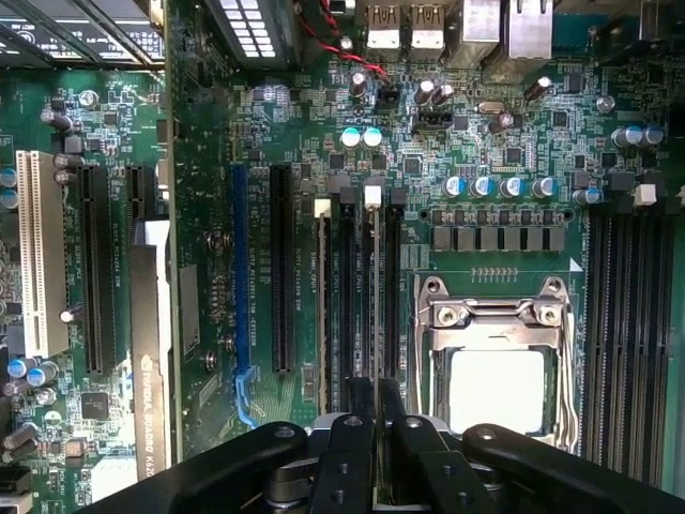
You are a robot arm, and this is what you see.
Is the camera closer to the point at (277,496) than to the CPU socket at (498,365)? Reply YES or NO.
YES
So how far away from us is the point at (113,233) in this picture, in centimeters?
18.6 cm
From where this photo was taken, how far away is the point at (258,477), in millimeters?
92 mm
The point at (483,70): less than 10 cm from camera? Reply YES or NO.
NO
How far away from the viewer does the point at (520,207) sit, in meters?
0.190 m
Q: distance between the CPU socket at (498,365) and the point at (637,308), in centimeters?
7.1 cm
